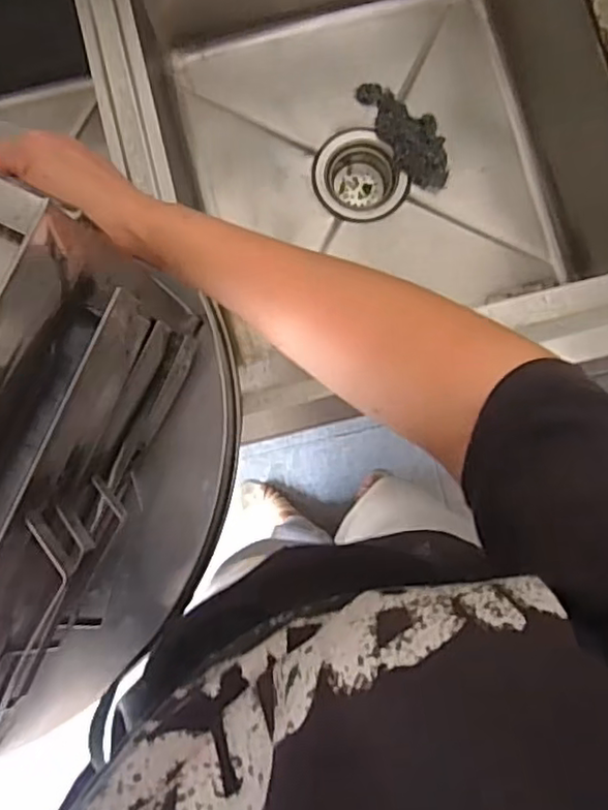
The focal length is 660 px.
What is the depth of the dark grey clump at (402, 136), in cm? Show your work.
Opposite edges: (366, 82), (440, 190)
Real size ≈ 15.5 cm
Size in pixels = √((440 - 366)² + (190 - 82)²) = 131 px
Depth = focal length × real size / size in pixels = 660 × 15.5 / 131 = 78.1 cm
